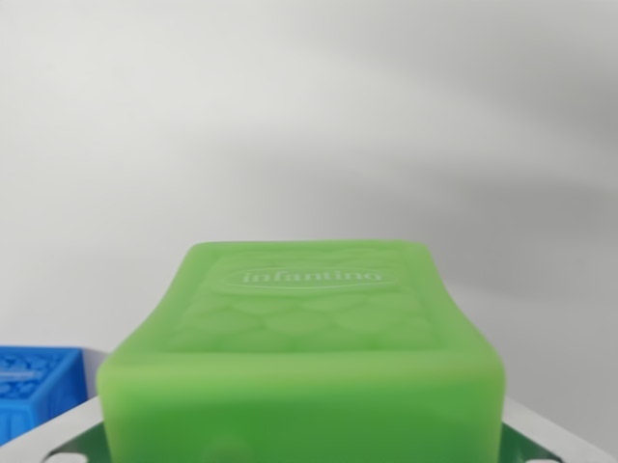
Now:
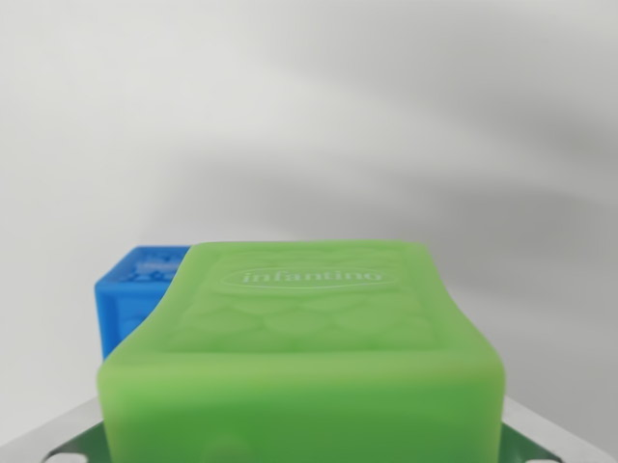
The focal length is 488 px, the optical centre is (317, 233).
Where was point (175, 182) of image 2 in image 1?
[21, 290]
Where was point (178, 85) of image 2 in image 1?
[17, 205]
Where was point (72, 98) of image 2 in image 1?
out of view
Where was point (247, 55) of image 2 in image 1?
[80, 180]
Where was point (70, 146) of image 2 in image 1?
out of view
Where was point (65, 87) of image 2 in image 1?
out of view
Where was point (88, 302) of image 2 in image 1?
out of view
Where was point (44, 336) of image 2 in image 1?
out of view
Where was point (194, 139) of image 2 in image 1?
[36, 252]
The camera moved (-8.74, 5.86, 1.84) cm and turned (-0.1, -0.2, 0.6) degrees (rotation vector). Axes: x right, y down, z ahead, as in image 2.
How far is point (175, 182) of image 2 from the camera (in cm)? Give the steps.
Same point in image 1: (21, 290)
Lens distortion: small
With the camera's turn undone = (21, 290) rotated by (0.1, 0.2, -0.6) degrees = (24, 292)
Parallax in x = 24 − 175 = -151 px
Pixels from centre = 24 − 317 = -293 px
Depth = (focal length × move right − pixels from centre × move ahead) ÷ parallax = (488 × (-8.74) − (-293) × 1.84) ÷ (-151) = (-4265.12 − (-539.12)) ÷ (-151) = -3726 ÷ (-151) = 24.7 cm
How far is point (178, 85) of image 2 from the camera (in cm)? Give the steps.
Same point in image 1: (17, 205)
Lens distortion: small
With the camera's turn undone = (17, 205) rotated by (0.1, 0.2, -0.6) degrees = (19, 207)
Parallax in x = 19 − 178 = -159 px
Pixels from centre = 19 − 317 = -298 px
Depth = (focal length × move right − pixels from centre × move ahead) ÷ parallax = (488 × (-8.74) − (-298) × 1.84) ÷ (-159) = (-4265.12 − (-548.32)) ÷ (-159) = -3716.8 ÷ (-159) = 23.4 cm
